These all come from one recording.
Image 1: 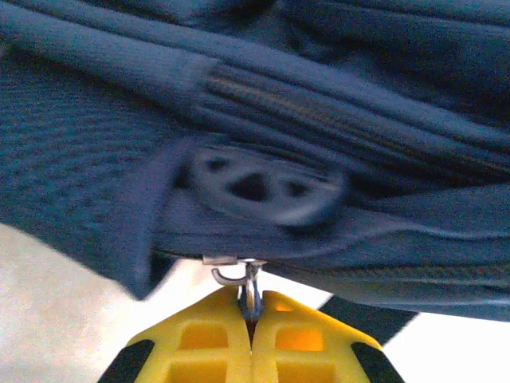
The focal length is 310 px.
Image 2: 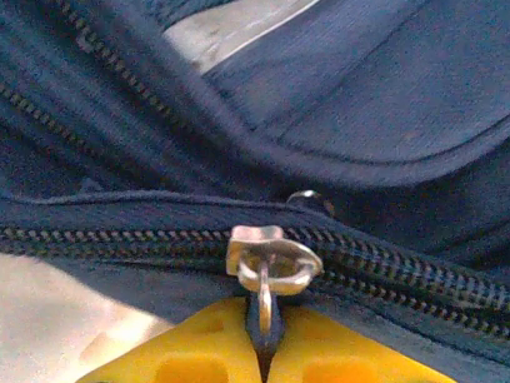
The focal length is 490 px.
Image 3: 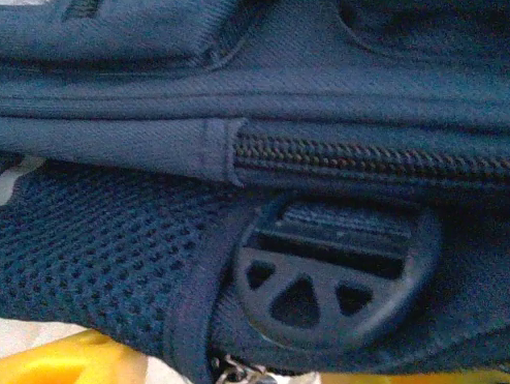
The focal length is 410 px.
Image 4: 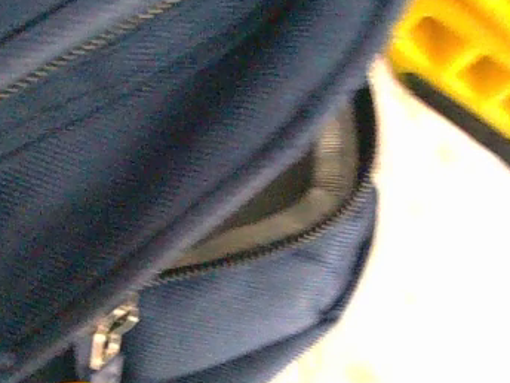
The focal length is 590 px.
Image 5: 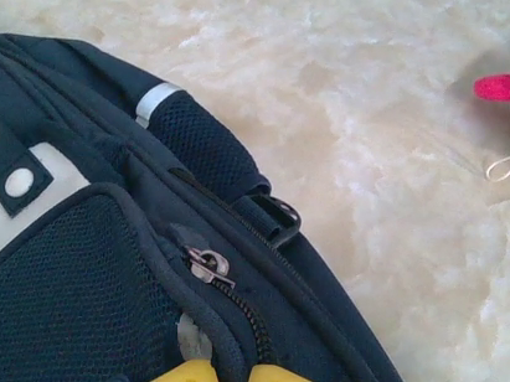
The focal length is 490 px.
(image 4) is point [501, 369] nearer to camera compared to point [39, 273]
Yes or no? No
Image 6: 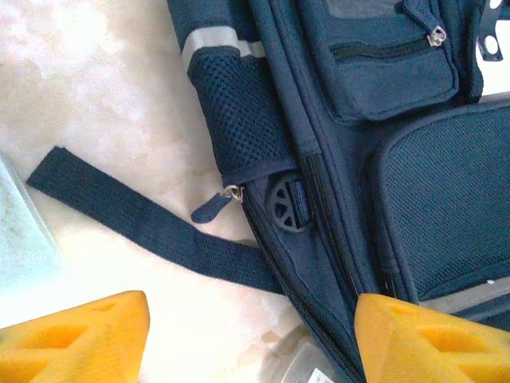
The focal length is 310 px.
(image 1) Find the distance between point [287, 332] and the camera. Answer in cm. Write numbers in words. Seven centimetres
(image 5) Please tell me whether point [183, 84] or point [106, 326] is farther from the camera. Point [183, 84]
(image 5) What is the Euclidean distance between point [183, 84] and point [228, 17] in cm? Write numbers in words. Nine centimetres
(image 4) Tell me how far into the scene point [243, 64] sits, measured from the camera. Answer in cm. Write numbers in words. Eleven centimetres
